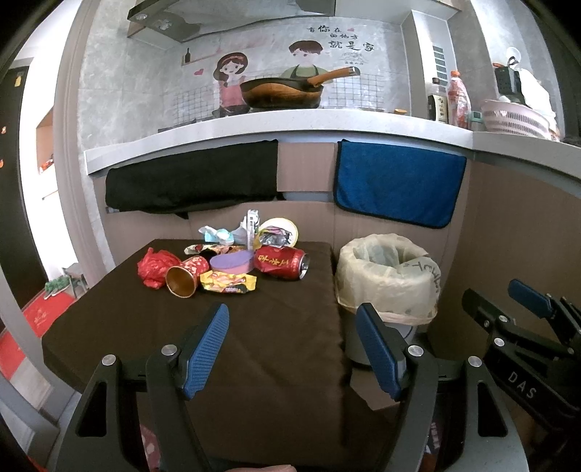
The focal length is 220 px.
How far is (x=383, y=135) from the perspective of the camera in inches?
19.21

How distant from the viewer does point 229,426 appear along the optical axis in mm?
180

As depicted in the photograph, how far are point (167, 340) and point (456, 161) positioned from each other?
783 millimetres

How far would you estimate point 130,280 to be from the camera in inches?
17.56

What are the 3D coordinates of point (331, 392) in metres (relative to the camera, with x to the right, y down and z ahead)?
(0.049, 0.179, 0.225)

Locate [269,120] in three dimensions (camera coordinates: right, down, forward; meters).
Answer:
(-0.052, -0.302, 0.482)

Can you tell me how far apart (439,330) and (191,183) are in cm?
95.6

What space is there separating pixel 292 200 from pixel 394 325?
0.409m

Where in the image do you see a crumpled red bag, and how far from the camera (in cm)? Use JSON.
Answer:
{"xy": [155, 264], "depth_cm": 40.6}

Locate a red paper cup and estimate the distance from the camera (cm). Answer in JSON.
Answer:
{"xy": [182, 277], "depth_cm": 39.9}

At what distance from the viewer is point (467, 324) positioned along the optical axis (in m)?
0.477

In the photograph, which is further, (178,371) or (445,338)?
(445,338)

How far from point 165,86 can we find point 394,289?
1.515m

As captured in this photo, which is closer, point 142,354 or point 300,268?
point 142,354

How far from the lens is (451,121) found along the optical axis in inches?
23.42

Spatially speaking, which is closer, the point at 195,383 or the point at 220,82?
the point at 195,383

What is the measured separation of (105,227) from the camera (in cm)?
72.0

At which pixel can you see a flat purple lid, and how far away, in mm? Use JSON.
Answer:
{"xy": [232, 261], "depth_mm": 470}

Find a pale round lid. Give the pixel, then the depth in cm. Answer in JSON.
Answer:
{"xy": [285, 226], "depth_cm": 59.2}

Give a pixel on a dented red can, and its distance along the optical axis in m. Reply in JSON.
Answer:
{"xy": [281, 261], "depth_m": 0.445}

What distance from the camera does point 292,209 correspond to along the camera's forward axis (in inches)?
23.66

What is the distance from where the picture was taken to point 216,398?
0.703 feet

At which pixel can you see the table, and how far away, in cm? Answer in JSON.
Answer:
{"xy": [276, 348], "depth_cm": 29.4}
